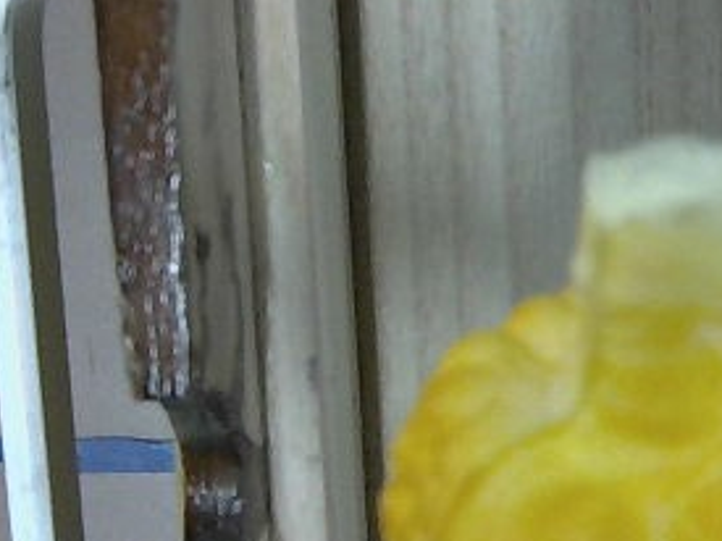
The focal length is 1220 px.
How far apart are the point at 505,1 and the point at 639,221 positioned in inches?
3.90

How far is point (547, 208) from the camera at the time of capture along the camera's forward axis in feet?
0.711

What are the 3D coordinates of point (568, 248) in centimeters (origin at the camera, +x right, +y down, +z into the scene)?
(3.7, -0.4, 21.7)

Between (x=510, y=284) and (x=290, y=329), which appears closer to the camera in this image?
(x=290, y=329)

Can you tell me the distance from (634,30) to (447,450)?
0.371 ft

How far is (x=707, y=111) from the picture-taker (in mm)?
210

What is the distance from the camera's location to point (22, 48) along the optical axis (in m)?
0.202

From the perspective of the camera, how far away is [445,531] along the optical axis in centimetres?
11.7

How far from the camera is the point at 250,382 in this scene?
0.182 metres

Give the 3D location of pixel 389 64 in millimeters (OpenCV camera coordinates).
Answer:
(5, -36, 213)

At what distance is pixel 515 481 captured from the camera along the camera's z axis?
0.114 metres

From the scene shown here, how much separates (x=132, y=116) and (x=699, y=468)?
0.279 ft

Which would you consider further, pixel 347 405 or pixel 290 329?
pixel 347 405

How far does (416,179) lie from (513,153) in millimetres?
18

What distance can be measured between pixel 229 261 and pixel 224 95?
0.023 metres

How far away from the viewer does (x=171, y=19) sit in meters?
0.156

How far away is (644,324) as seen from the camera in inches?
4.65

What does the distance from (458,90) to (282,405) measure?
0.064m

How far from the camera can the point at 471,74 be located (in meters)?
0.213

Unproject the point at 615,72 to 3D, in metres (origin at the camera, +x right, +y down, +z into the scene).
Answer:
(0.045, -0.035, 0.211)
